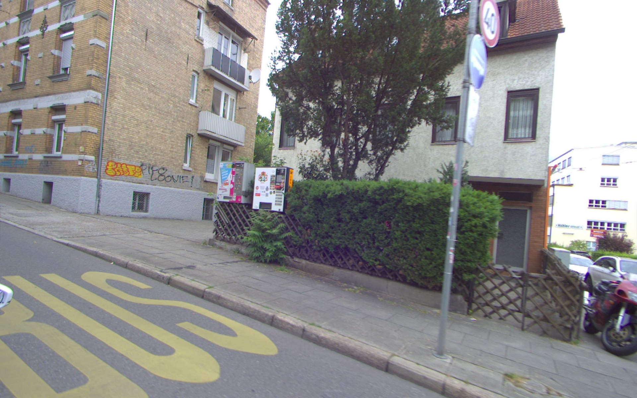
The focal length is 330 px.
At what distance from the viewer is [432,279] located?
580cm

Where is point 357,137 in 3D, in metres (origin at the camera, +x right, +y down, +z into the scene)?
(1.10, -1.98, 9.49)

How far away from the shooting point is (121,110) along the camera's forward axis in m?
13.6

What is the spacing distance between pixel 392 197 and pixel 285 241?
9.31ft

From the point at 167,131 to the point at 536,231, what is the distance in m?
15.5

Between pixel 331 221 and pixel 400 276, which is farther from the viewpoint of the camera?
pixel 331 221

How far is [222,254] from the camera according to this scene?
7933 mm

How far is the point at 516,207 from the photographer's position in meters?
10.2

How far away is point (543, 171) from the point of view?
976 centimetres

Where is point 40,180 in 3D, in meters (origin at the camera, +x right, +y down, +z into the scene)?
(-11.69, -1.12, 13.70)

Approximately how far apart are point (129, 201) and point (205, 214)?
4.59 metres

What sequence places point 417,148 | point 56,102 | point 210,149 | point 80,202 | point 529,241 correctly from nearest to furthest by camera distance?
point 529,241
point 417,148
point 80,202
point 56,102
point 210,149

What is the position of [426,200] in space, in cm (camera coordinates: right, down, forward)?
(182, -11, 558)

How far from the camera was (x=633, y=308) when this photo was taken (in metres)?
4.83

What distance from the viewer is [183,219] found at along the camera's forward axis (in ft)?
54.9

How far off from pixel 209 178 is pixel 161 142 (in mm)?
3475

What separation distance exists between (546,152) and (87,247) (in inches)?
483

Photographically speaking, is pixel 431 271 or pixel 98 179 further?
pixel 98 179

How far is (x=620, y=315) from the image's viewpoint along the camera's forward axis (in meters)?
4.92

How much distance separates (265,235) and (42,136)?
1291cm

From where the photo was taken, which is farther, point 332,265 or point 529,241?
point 529,241

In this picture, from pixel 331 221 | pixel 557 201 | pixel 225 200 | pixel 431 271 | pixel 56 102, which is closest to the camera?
pixel 431 271

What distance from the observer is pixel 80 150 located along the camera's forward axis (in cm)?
1265
